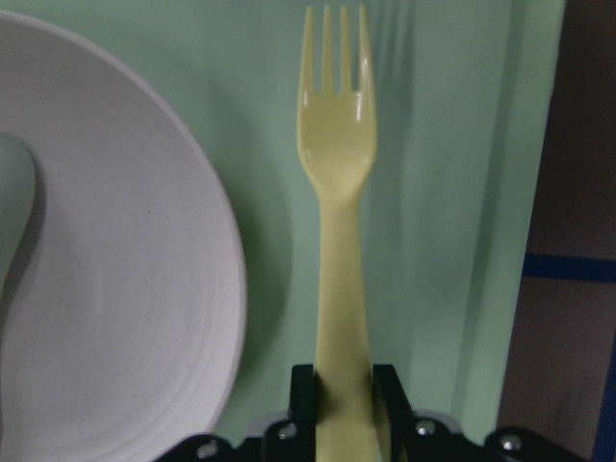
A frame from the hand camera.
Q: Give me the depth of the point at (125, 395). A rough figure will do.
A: 187 millimetres
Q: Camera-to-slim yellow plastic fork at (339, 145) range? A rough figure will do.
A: 169 millimetres
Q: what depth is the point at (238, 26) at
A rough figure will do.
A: 173 millimetres
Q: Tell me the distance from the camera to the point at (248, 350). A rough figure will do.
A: 187 millimetres
